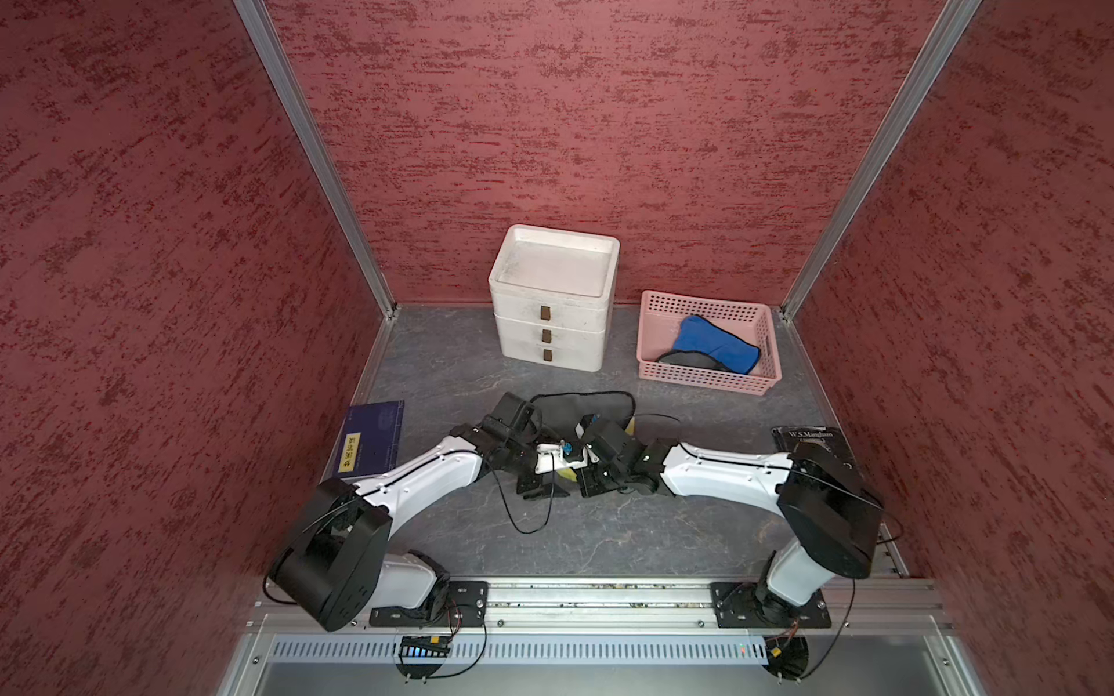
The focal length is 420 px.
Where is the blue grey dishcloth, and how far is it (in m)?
(700, 342), 1.141 m
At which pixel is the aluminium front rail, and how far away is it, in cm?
(516, 606), 76.7 cm
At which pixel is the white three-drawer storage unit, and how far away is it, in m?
(553, 289), 0.927 m
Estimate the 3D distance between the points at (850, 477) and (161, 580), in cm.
90.5
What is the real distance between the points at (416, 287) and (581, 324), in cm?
55.0
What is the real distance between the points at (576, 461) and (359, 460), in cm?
51.7
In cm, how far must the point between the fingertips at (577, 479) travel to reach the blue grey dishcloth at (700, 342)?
52.0
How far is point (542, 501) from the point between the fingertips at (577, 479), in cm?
8.9
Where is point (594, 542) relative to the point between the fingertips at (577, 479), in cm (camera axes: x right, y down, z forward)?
3.3, 11.1, -3.8
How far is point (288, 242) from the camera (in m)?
0.837
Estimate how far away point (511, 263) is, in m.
0.992
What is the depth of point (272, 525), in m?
0.797
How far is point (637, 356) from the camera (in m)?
1.014
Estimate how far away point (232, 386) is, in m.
0.697
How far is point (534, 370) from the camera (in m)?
1.087
